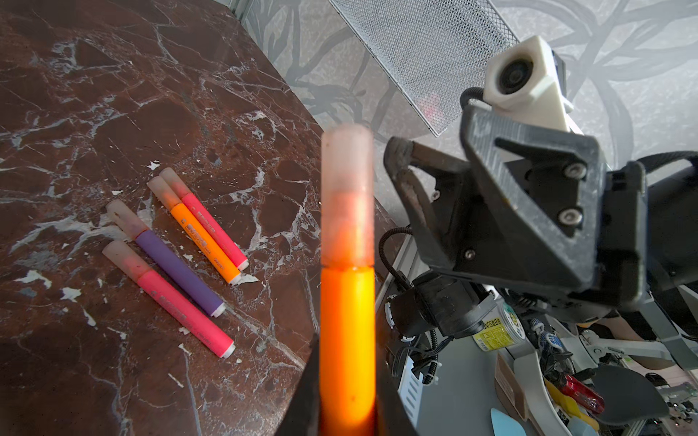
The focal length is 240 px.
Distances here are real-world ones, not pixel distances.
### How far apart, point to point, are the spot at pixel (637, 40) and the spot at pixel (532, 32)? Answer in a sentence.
The direct distance between the spot at pixel (637, 40) and the spot at pixel (532, 32) works out to 0.156 metres.

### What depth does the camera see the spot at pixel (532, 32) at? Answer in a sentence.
The camera depth at the spot at pixel (532, 32) is 0.465 metres.

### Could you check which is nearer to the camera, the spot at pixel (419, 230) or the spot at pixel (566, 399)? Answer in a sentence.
The nearer to the camera, of the spot at pixel (419, 230) and the spot at pixel (566, 399), is the spot at pixel (419, 230).

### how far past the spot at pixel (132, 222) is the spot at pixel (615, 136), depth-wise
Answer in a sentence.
Subtracting the depth of the spot at pixel (132, 222) from that of the spot at pixel (615, 136) gives 0.240 metres.

